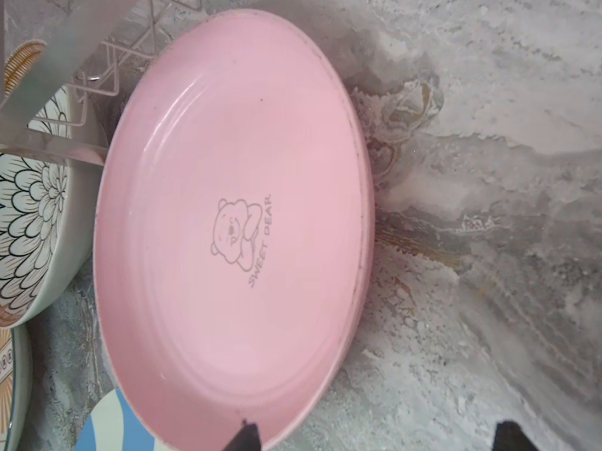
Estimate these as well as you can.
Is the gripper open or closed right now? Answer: The gripper is open, with its two dark fingertips apart at the bottom edge.
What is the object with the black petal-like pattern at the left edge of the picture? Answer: It looks like a patterned bowl.
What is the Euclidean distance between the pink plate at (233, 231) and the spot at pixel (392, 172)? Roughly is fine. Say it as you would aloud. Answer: One hundred three millimetres
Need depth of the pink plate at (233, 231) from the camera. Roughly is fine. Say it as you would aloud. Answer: Two hundred twenty millimetres
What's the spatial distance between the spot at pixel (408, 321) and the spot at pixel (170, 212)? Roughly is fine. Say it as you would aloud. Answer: One hundred seventy-four millimetres
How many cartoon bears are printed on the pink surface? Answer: Just one.
